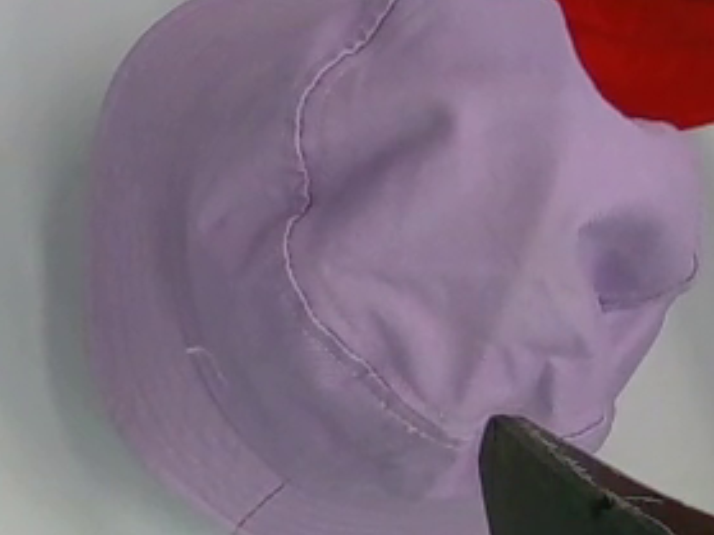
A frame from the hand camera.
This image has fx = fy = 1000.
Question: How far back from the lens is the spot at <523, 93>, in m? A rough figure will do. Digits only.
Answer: 0.28

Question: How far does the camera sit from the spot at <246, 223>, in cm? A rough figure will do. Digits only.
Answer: 30

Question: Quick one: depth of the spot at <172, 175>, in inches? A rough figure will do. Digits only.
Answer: 14

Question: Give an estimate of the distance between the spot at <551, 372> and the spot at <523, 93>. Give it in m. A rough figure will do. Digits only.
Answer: 0.08

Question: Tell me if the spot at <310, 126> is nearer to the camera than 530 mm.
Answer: Yes

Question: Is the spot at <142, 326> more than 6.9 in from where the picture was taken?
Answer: Yes

